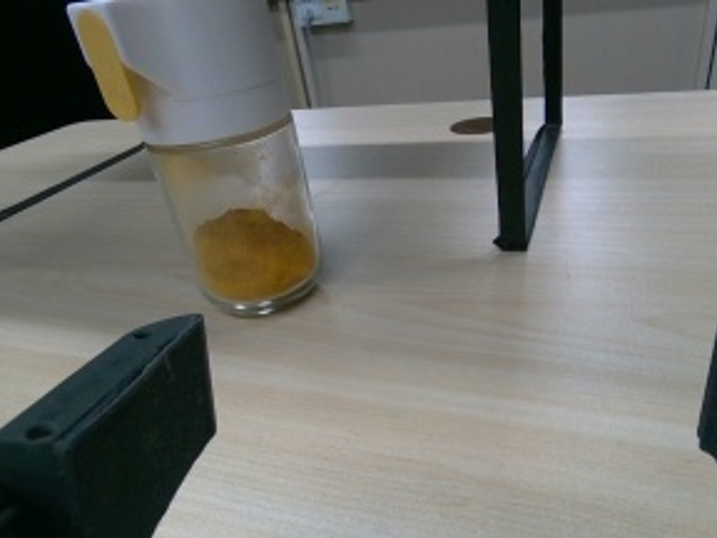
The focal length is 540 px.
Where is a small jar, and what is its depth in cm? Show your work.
Location: (215, 163)
Edge pixels: (153, 168), (291, 103)
Span in pixels = √((291 - 153)² + (168 - 103)²) = 153 px
Actual span ≈ 7.5 cm
Distance = focal length × actual span / span in pixels = 540 × 7.5 / 153 = 26.5 cm
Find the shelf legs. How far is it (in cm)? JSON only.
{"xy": [516, 128], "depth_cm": 27.9}
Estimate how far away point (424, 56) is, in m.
1.553
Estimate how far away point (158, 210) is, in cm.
44.6
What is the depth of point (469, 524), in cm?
17.5
